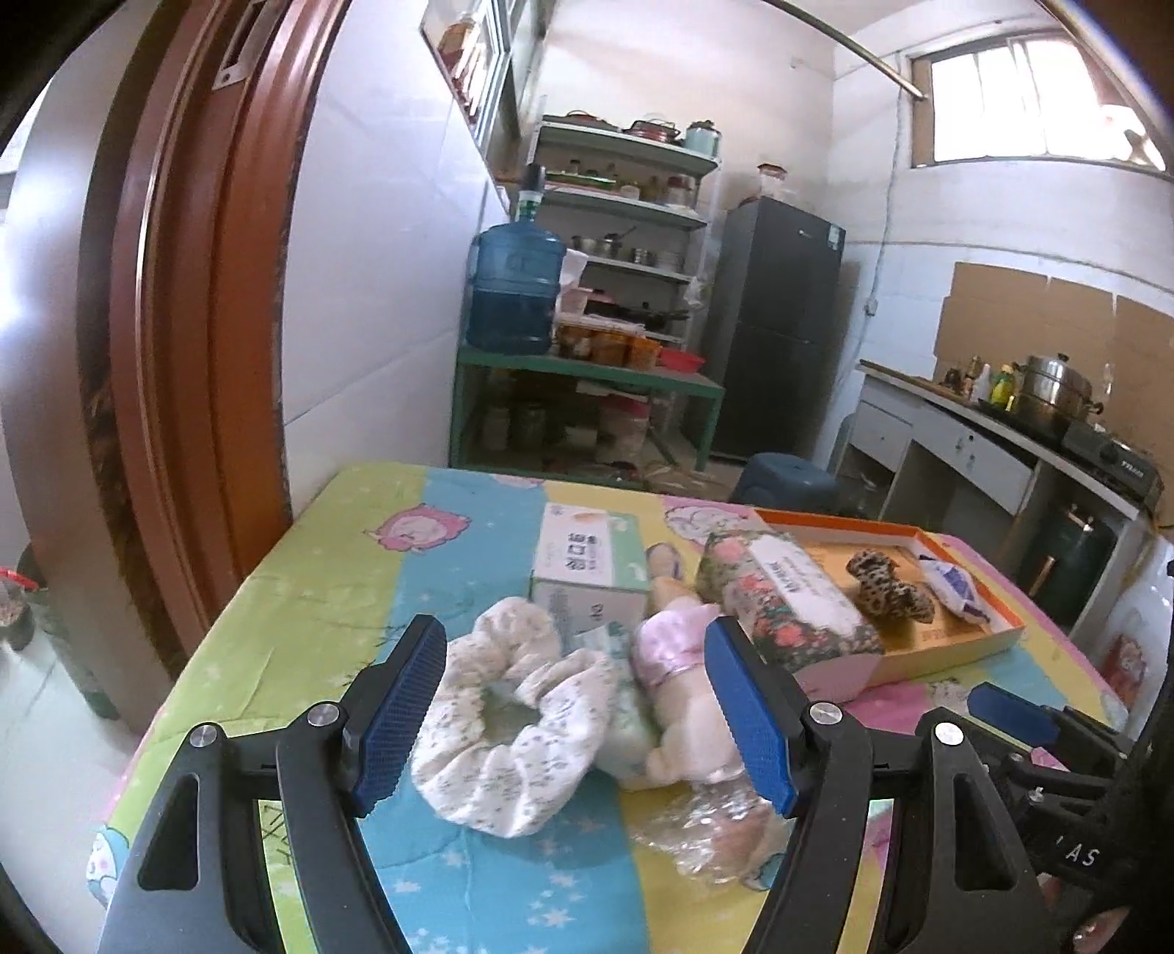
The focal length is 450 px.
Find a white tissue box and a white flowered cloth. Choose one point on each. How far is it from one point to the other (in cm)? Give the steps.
White tissue box: pixel (588, 577), depth ~ 24.3 cm
White flowered cloth: pixel (503, 789), depth ~ 14.8 cm
Offset in the image plane ~ 7.8 cm
Depth offset = 24.3 - 14.8 = 9.5 cm
Straight-line distance = sqrt(offset in the image plane**2 + depth offset**2) = sqrt(7.8**2 + 9.5**2) = 12.3 cm
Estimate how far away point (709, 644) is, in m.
0.114
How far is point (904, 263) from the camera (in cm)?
165.2
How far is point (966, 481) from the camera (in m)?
1.209
